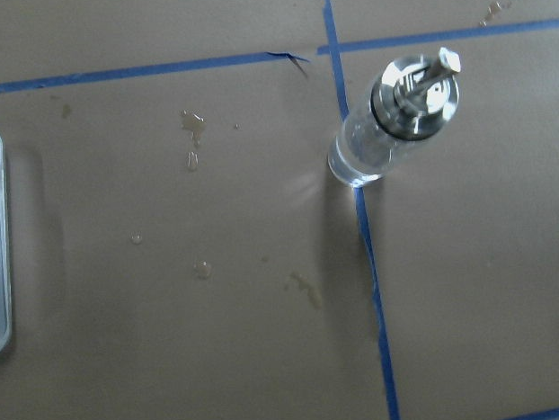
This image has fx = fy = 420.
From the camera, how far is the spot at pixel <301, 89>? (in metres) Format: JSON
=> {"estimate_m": 0.427}
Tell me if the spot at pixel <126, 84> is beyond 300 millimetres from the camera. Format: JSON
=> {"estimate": true}
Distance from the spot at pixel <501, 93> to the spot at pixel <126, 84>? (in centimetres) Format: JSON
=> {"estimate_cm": 39.1}
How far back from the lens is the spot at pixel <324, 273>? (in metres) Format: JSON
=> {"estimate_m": 0.408}
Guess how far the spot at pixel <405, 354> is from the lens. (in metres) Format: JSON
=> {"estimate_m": 0.405}
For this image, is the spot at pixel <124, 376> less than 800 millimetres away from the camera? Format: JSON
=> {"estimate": true}
